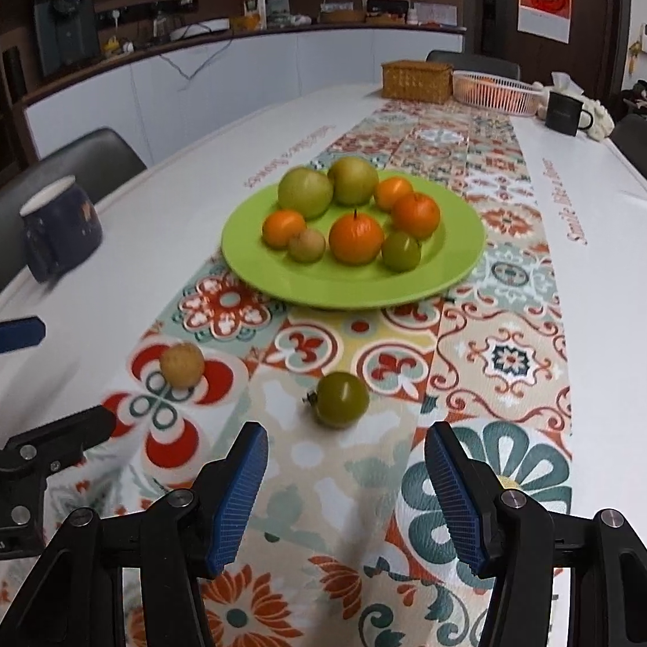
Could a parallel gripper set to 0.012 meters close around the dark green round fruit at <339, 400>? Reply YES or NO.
NO
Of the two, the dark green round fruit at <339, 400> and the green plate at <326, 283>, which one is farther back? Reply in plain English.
When the dark green round fruit at <339, 400> and the green plate at <326, 283> are compared by camera distance, the farther is the green plate.
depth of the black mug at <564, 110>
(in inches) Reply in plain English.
The camera is separated from the black mug at <564, 110> by 23.0 inches.
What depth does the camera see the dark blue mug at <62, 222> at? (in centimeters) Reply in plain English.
The z-distance from the camera to the dark blue mug at <62, 222> is 26.6 centimeters.
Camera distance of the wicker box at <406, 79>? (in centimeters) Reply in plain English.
From the viewpoint of this photo, the wicker box at <406, 79> is 68.9 centimeters away.
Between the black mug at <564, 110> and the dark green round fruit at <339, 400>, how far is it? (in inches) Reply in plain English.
Straight-line distance, the dark green round fruit at <339, 400> to the black mug at <564, 110>: 33.2 inches.
